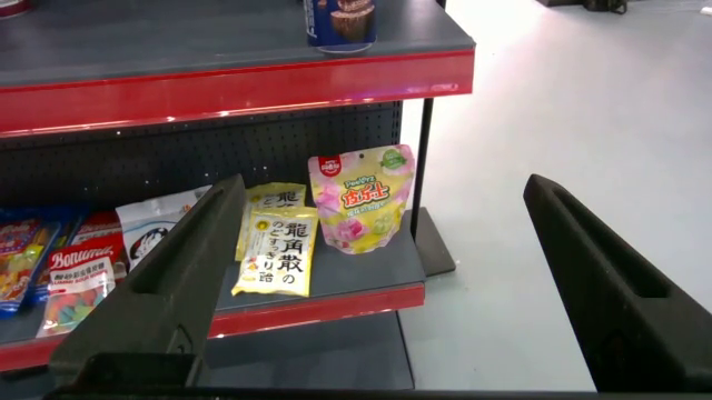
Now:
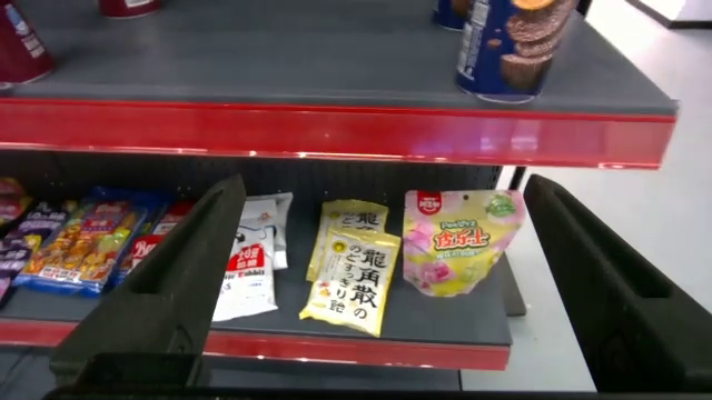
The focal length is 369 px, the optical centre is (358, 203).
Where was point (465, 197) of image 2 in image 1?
[361, 155]
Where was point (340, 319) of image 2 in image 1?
[271, 288]
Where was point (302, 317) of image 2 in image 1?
[234, 293]
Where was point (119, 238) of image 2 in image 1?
[31, 255]
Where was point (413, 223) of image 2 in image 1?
[320, 187]
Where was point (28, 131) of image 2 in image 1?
out of view
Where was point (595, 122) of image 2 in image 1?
[416, 60]
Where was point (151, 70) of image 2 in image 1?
[27, 60]
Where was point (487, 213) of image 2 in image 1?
[382, 167]
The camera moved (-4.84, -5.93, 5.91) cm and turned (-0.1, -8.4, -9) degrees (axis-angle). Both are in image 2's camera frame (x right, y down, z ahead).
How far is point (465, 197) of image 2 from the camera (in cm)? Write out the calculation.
Match in image 1: (361, 155)
Lens distortion: small
With the camera's turn undone = (361, 155) rotated by (0.1, 8.4, 9) degrees = (423, 159)
Shift in x = 423 - 465 = -42 px
Pixels from centre = 423 - 358 = 65 px
Depth = (focal length × move right - pixels from centre × move ahead) / shift = (369 × (-4.84) - 65 × 5.91) / (-42) = (-1785.96 - 384.15) / (-42) = -2170.11 / (-42) = 51.7 cm
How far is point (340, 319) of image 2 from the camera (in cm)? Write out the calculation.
Match in image 1: (271, 288)
Lens distortion: small
With the camera's turn undone = (271, 288) rotated by (0.1, 8.4, 9) degrees = (315, 275)
Shift in y = 275 - 319 = -44 px
Pixels from centre = 275 - 203 = 72 px
Depth = (focal length × move down - pixels from centre × move ahead) / shift = (369 × (-5.93) - 72 × 5.91) / (-44) = (-2188.17 - 425.52) / (-44) = -2613.69 / (-44) = 59.4 cm
